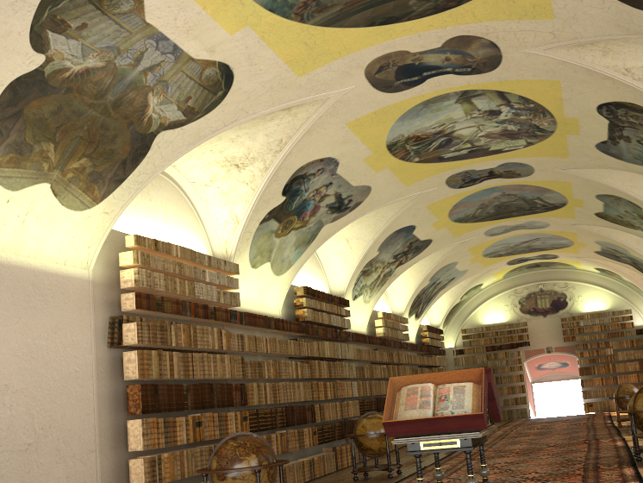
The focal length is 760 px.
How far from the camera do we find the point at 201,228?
650 inches

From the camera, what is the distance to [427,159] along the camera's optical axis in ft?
62.1

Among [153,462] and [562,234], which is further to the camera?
[562,234]

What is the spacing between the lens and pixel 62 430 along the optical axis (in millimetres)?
11177

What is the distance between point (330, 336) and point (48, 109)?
12.6 metres

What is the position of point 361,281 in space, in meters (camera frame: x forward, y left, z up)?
(24.82, -1.31, -1.31)

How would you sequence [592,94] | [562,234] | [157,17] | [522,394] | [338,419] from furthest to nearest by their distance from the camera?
1. [522,394]
2. [562,234]
3. [338,419]
4. [592,94]
5. [157,17]

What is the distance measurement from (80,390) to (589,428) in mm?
19179

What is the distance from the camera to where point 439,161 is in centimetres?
1925

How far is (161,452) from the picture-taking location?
13.7m

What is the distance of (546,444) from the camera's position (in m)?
20.5

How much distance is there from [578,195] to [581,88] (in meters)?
9.07

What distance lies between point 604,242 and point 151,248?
69.9 ft

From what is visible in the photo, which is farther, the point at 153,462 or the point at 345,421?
the point at 345,421

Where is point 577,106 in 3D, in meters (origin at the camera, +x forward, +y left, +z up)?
(15.32, -5.17, 2.72)

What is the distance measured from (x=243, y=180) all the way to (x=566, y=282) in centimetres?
2701

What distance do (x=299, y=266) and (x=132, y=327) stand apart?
7.91 m

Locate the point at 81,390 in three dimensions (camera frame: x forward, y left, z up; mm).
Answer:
(11737, 3653, -2269)

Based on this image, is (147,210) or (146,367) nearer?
(146,367)

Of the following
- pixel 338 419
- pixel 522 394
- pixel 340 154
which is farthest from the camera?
pixel 522 394

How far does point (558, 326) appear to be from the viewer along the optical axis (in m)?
38.4

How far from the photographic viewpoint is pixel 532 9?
11615mm

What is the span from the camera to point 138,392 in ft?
40.4
